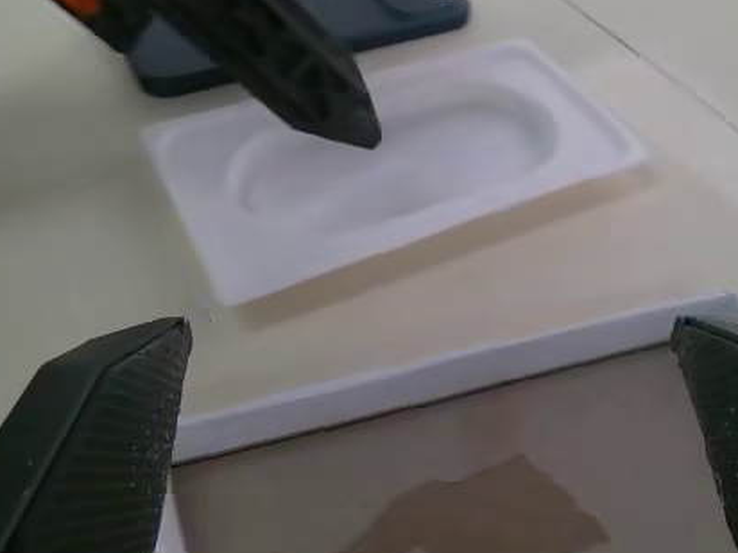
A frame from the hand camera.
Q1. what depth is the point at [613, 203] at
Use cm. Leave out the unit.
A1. 27.6

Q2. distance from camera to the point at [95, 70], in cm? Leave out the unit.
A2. 31.7

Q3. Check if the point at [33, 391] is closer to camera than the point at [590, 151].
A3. Yes.

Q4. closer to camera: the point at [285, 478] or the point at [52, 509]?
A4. point at [52, 509]

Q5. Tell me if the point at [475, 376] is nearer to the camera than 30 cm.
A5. Yes.

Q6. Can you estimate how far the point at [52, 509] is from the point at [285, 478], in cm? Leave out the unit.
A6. 13.5

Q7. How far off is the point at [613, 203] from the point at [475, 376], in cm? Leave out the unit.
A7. 10.7

